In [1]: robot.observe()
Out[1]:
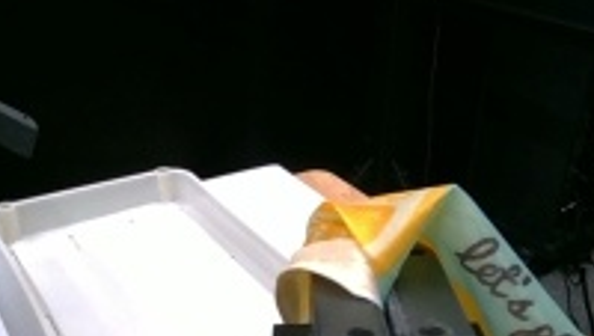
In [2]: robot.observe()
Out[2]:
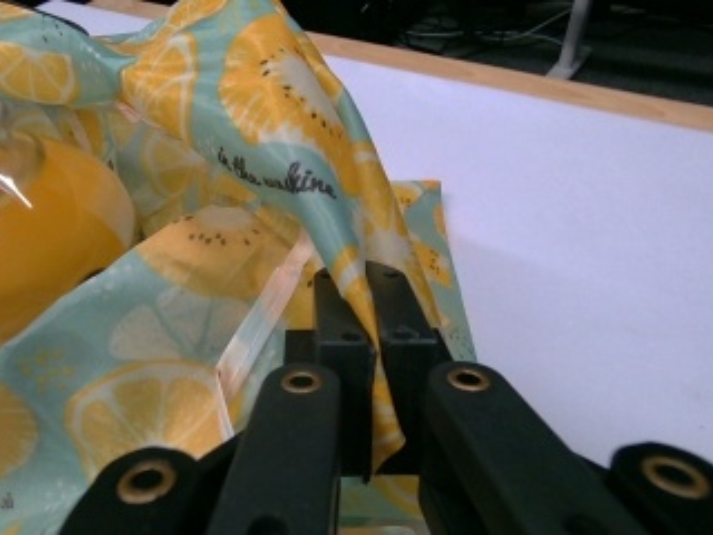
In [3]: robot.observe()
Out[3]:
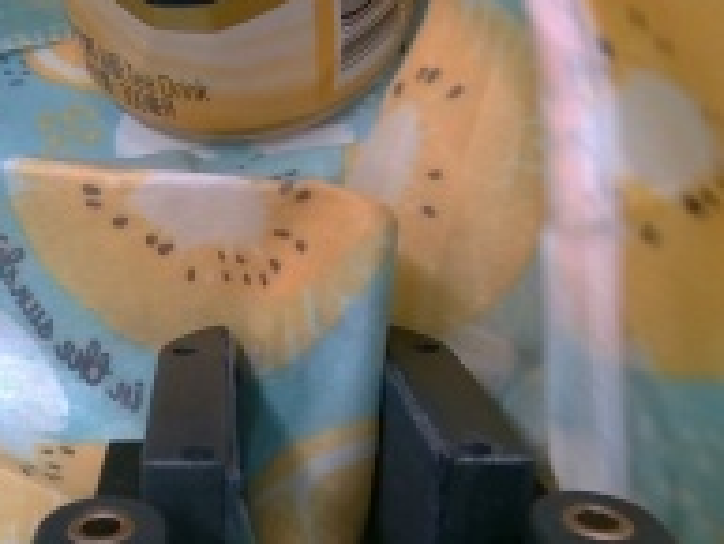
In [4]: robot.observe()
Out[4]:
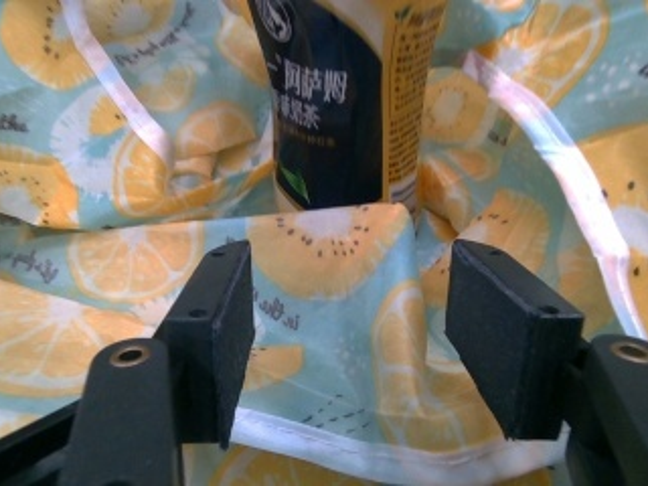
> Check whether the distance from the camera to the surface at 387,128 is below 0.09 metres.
No
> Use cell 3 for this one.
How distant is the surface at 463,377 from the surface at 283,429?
0.02 metres
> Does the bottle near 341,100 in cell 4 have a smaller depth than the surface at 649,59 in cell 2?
Yes
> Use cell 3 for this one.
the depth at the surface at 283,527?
0.09 metres
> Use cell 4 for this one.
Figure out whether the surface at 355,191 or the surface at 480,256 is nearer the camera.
The surface at 480,256
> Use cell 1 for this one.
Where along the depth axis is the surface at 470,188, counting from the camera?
1.91 metres
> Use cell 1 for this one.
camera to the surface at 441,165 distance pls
1.83 metres
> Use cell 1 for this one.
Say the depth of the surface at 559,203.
1.75 metres
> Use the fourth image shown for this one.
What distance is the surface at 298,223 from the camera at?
0.13 metres
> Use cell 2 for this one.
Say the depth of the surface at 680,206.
0.28 metres
